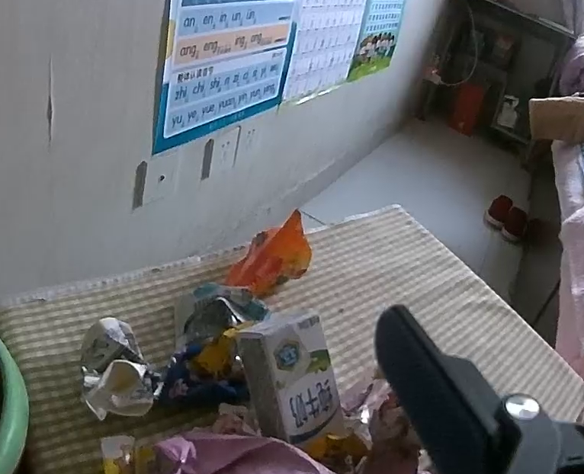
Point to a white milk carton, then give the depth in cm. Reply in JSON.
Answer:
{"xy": [293, 375], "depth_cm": 31.3}

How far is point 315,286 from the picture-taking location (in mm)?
502

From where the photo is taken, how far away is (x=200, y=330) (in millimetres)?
387

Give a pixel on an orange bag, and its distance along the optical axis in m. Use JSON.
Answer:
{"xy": [271, 261], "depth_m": 0.426}

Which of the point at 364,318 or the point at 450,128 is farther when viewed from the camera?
the point at 450,128

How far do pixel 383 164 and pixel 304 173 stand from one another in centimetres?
59.8

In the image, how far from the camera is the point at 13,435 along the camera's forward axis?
243 millimetres

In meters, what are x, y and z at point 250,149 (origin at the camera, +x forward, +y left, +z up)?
(1.009, 0.089, 0.190)

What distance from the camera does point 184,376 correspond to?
0.339m

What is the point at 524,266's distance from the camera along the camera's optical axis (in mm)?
1364

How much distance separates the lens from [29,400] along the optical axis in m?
0.302

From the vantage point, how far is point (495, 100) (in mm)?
2348

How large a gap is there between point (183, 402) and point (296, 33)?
2.694 feet

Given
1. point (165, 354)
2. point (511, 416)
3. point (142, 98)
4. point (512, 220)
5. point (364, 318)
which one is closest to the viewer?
point (511, 416)

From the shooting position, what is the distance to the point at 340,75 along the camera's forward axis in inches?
49.46

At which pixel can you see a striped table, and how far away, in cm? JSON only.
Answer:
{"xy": [457, 295], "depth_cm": 55.1}

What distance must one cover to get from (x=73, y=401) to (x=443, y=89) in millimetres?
2455

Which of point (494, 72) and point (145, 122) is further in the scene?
point (494, 72)

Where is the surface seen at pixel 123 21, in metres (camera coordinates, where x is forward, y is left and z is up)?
(0.533, 0.211, 0.279)

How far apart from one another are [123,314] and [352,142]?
135.6 cm
